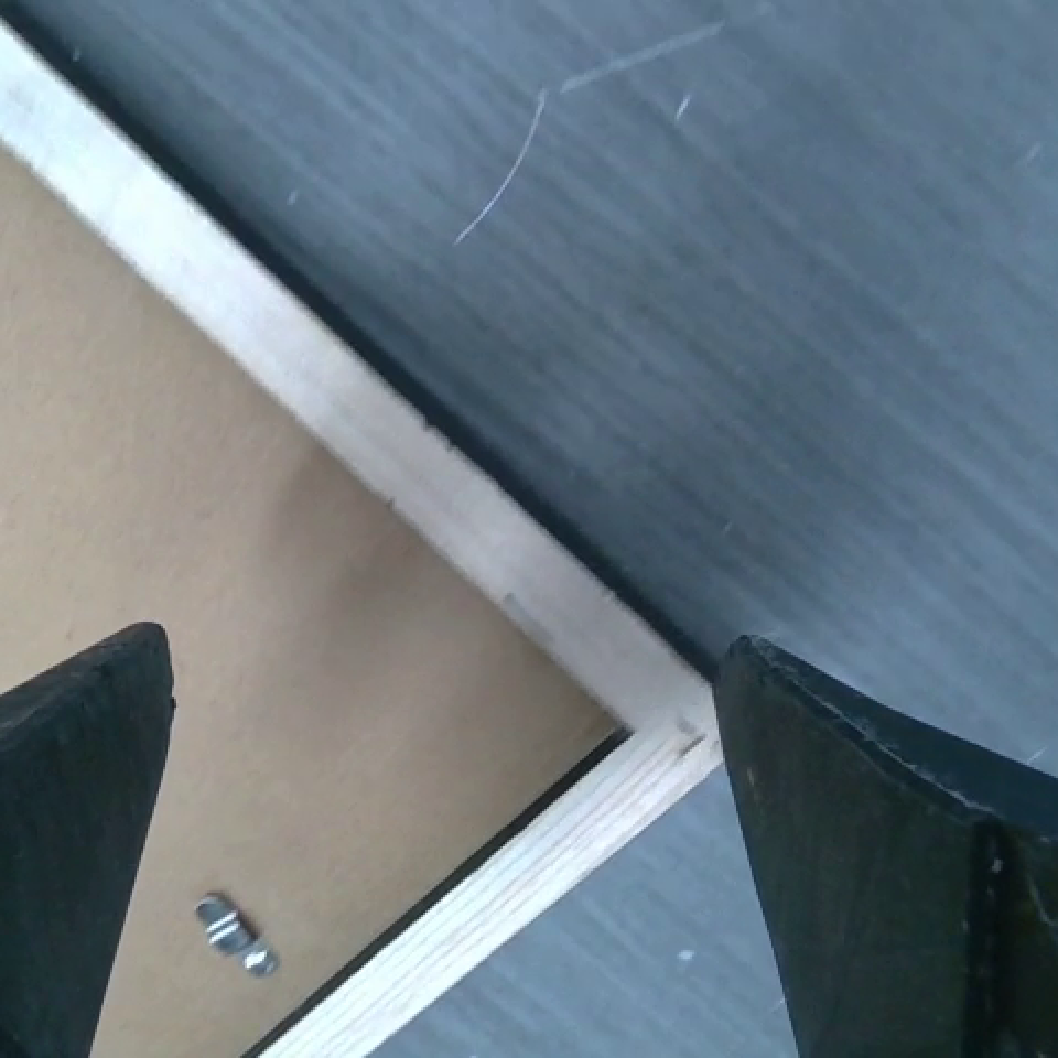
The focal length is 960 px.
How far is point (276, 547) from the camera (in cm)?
18.3
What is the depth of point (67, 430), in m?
0.181
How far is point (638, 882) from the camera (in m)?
0.200
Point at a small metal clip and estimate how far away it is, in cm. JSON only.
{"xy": [228, 935], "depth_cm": 20.8}
